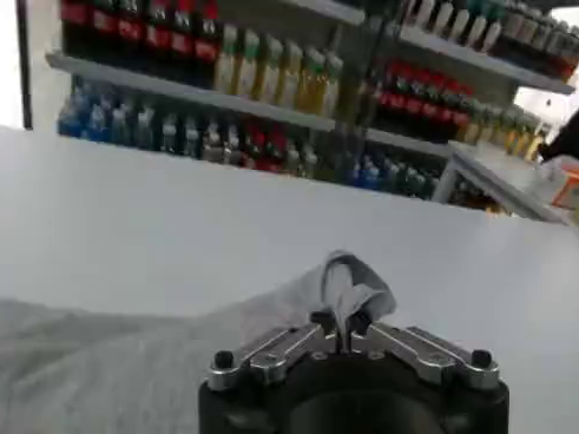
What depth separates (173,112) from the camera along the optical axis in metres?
1.430

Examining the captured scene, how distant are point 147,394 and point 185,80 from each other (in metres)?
1.150

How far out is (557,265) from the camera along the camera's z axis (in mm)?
624

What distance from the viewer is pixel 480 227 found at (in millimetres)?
681

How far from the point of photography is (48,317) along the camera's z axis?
0.289 meters

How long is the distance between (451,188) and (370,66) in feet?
1.709

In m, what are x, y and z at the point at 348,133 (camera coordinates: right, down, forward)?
(0.205, -0.285, 1.329)

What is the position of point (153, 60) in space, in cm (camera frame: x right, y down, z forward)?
(-41.4, -48.1, 123.1)

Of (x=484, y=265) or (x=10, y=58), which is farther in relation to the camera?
(x=10, y=58)

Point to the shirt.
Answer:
[346,289]

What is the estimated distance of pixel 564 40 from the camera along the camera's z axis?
1.439 metres

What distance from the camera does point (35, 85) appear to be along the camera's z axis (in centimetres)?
113.5

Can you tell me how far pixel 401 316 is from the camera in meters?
0.394

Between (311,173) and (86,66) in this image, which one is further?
(311,173)

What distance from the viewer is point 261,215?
1.652 ft

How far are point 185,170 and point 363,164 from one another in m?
1.110

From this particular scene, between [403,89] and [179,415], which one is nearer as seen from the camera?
[179,415]

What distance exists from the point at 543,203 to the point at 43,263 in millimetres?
1074
